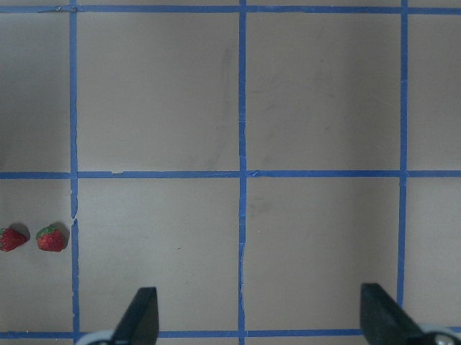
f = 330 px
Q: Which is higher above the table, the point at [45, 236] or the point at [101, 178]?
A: It's the point at [45, 236].
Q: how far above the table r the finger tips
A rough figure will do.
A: The drop is 0.33 m.
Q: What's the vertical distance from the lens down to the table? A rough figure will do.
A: It's 0.49 m up.
